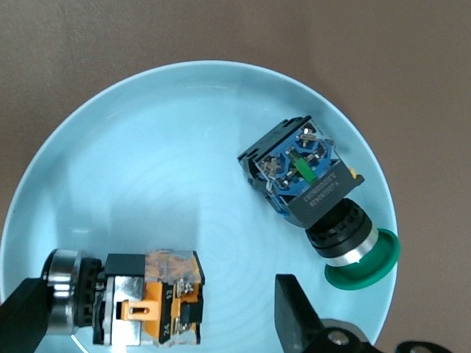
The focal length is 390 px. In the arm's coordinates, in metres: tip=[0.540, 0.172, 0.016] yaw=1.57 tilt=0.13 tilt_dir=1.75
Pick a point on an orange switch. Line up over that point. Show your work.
Orange switch: pixel (139, 298)
Going straight down, the gripper lands at: (162, 285)
Error right in the image ≈ -0.010 m
Error up in the image ≈ -0.001 m
Image right, in the arm's axes = (cos(yaw), sin(yaw)) = (cos(1.57), sin(1.57)) = (0.001, 1.000)
Image up, in the arm's axes = (-sin(yaw), cos(yaw)) = (-1.000, 0.001)
Move = error right * image right + error up * image up = -0.010 * (0.001, 1.000) + (-0.001) * (-1.000, 0.001) = (0.001, -0.010) m
New position = tip + move = (0.540, 0.172) + (0.001, -0.010) = (0.541, 0.162) m
Distance to move = sqrt(0.001^2 + (-0.010)^2) = 0.010 m
Already lined up (within 0.02 m)? 0.010 < 0.02, so yes
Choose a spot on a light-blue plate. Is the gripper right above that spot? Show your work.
Light-blue plate: pixel (133, 164)
Going straight down, the gripper lands at: (162, 285)
Error right in the image ≈ -0.011 m
Error up in the image ≈ 0.049 m
Image right, in the arm's axes = (cos(yaw), sin(yaw)) = (cos(1.57), sin(1.57)) = (0.001, 1.000)
Image up, in the arm's axes = (-sin(yaw), cos(yaw)) = (-1.000, 0.001)
Move = error right * image right + error up * image up = -0.011 * (0.001, 1.000) + 0.049 * (-1.000, 0.001) = (-0.049, -0.011) m
New position = tip + move = (0.540, 0.172) + (-0.049, -0.011) = (0.491, 0.161) m
Distance to move = sqrt((-0.049)^2 + (-0.011)^2) = 0.050 m
Lined up (within 0.02 m)? 0.050 >= 0.02, so no
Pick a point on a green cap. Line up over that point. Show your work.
Green cap: pixel (369, 265)
Going straight down, the gripper lands at: (162, 285)
Error right in the image ≈ 0.092 m
Error up in the image ≈ 0.003 m
Image right, in the arm's axes = (cos(yaw), sin(yaw)) = (cos(1.57), sin(1.57)) = (0.001, 1.000)
Image up, in the arm's axes = (-sin(yaw), cos(yaw)) = (-1.000, 0.001)
Move = error right * image right + error up * image up = 0.092 * (0.001, 1.000) + 0.003 * (-1.000, 0.001) = (-0.003, 0.092) m
New position = tip + move = (0.540, 0.172) + (-0.003, 0.092) = (0.537, 0.264) m
Distance to move = sqrt((-0.003)^2 + 0.092^2) = 0.092 m
Already lined up (within 0.02 m)? 0.092 >= 0.02, so no
